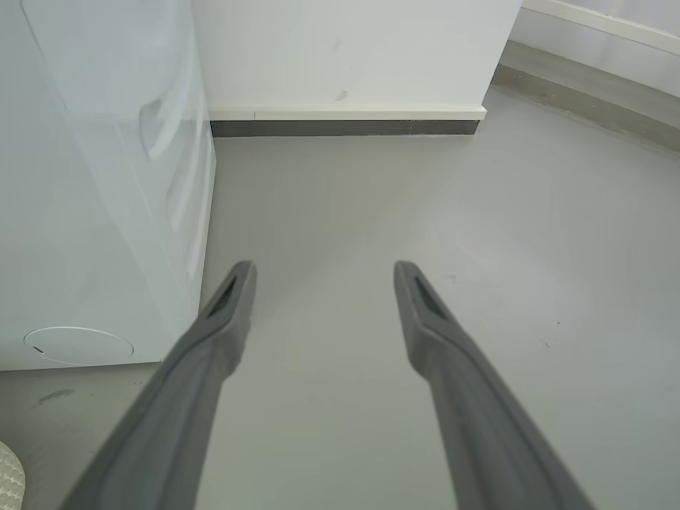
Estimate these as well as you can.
### Distance between point column 384, row 407 and the dark skirting at pixel column 341, row 128 please
Round it.
67 cm

### The dark skirting at pixel column 341, row 128 — depth? Round it.
88 cm

### What's the distance from my viewpoint to point column 674, row 139? Round it.
100 cm

### Please determine how far apart point column 447, row 180 and point column 626, row 213 are. Round it.
40 cm

### Judging from the image, how far is point column 679, row 39 from point column 462, row 256? Round it.
105 cm

### When you look at this photo, can you tell me which of the two, point column 384, row 407 or point column 679, row 39, is positioned farther away from the camera that took it?
point column 679, row 39

### Which is nearer in depth, point column 447, row 180 or point column 462, row 256?
point column 462, row 256

### What's the camera's distance to point column 431, row 486? Round it.
42 cm

